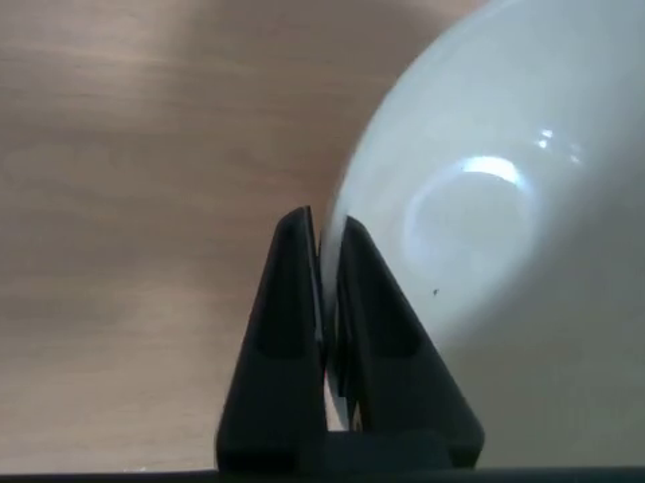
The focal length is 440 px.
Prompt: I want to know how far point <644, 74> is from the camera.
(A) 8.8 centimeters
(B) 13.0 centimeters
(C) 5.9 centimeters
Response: (B) 13.0 centimeters

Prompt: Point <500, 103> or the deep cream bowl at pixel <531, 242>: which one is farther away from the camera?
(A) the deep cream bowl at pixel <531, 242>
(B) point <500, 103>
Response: (A) the deep cream bowl at pixel <531, 242>

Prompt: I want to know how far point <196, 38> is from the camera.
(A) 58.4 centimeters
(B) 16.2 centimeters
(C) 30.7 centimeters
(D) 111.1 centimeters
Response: (B) 16.2 centimeters

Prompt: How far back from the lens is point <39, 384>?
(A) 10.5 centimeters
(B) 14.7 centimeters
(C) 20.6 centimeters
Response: (B) 14.7 centimeters

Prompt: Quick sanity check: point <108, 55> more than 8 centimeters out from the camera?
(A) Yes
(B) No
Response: (A) Yes

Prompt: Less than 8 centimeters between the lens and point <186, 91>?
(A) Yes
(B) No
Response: (B) No

